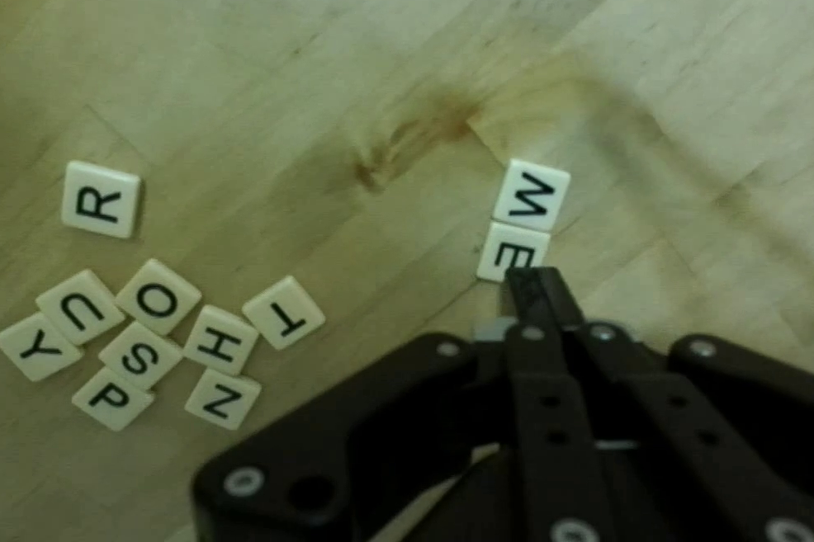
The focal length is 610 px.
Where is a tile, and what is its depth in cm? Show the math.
Pixel: (281, 312)
Endpoints: (266, 289), (301, 338)
Size in pixels = sqrt((301 - 266)**2 + (338 - 289)**2) = 60 px
True size ~ 1.9 cm
Distance = focal length * true size / size in pixels = 610 * 1.9 / 60 = 19.3 cm
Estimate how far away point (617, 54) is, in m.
0.168
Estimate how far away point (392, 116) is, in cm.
16.9
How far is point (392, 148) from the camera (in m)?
0.173
